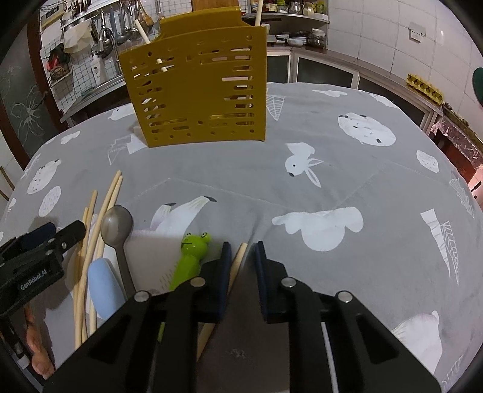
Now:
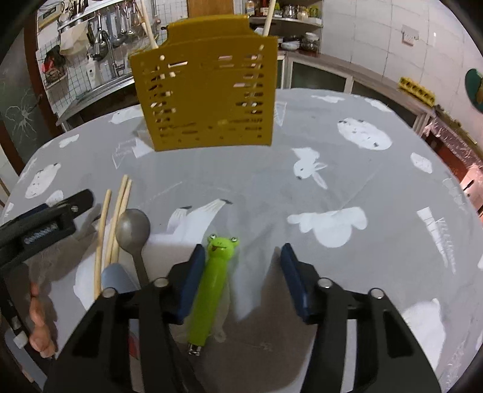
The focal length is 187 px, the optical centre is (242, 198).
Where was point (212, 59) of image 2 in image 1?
[201, 53]
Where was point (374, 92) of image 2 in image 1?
[381, 89]
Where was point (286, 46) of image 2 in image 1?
[292, 42]
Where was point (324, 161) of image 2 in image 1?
[320, 157]
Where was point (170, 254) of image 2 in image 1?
[153, 251]
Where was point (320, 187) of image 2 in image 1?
[313, 184]
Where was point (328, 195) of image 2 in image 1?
[322, 194]
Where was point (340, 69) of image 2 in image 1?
[347, 65]
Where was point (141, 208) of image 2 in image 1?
[127, 204]
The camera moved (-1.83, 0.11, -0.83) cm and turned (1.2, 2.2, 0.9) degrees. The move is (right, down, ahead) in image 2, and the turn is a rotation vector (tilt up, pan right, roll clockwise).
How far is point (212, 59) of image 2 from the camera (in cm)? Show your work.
In image 1: (201, 53)
Lens distortion: too large to triangulate
Estimated depth ≈ 14.1 cm
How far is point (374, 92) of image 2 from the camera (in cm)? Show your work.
In image 1: (381, 89)
Lens distortion: too large to triangulate
Estimated depth ≈ 76.6 cm
